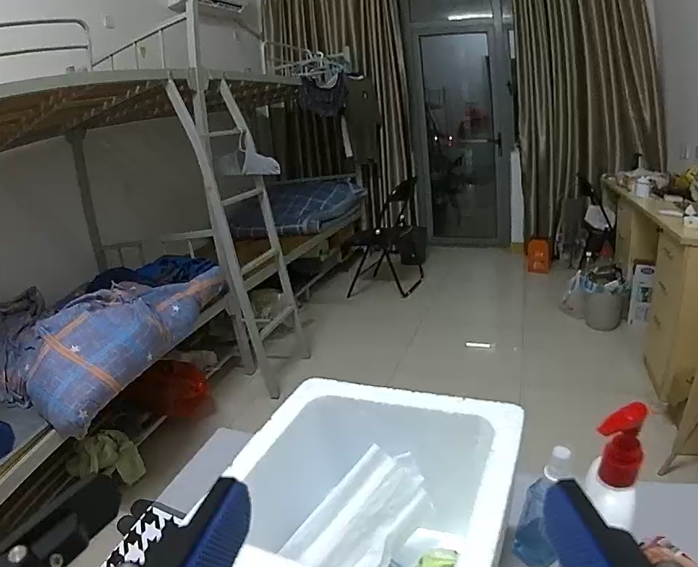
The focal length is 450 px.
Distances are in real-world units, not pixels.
distance between pixel x=71, y=205 and pixel x=445, y=151 - 2.92 m.
farthest of pixel x=388, y=293 and pixel x=317, y=348 - Pixel x=388, y=293.
farther from camera (pixel x=613, y=393 vs pixel x=445, y=151) - Pixel x=445, y=151.
dist pixel x=317, y=348 to pixel x=388, y=293 - 0.81 m.
pixel x=611, y=209 camera distance - 2.71 m.
depth reading for pixel x=537, y=98 - 3.08 m.
